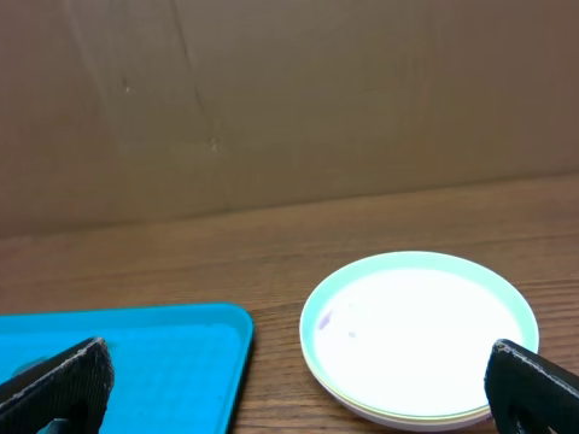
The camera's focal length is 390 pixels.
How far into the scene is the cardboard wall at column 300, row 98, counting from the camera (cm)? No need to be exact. approximately 55 cm
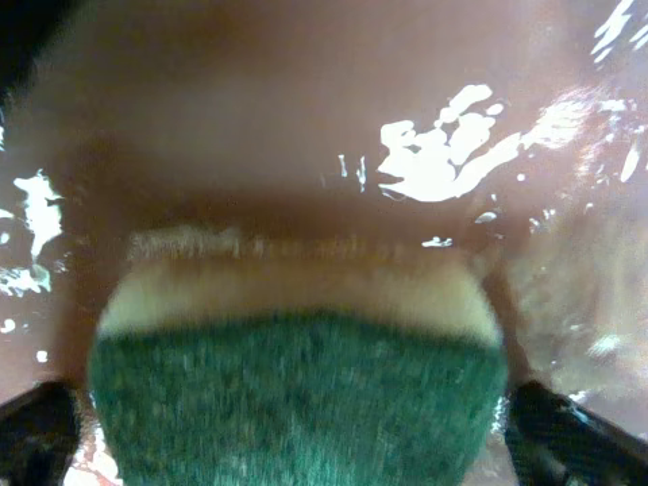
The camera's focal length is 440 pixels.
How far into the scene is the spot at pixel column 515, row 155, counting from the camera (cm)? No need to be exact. approximately 7 cm
